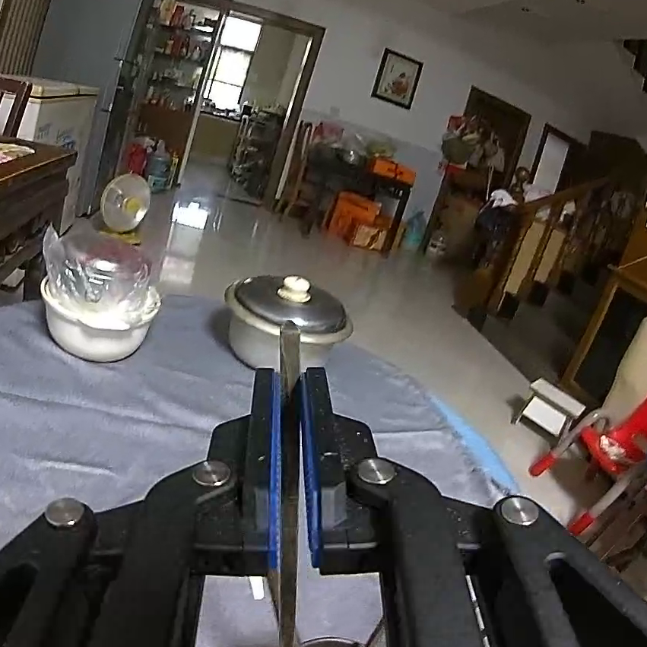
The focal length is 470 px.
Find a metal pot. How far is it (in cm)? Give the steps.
Pixel: (264, 303)
Endpoints: (229, 322), (350, 322)
Span in pixels = 350 − 229 = 121 px
Actual span ≈ 19.9 cm
Depth = focal length × actual span ÷ span in pixels = 470 × 19.9 ÷ 121 = 77.3 cm
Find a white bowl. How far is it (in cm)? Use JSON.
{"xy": [103, 344], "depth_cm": 61.0}
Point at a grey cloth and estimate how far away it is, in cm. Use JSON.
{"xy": [23, 423], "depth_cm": 45.5}
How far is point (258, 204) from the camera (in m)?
4.931
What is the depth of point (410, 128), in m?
4.917
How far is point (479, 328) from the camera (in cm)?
316.5
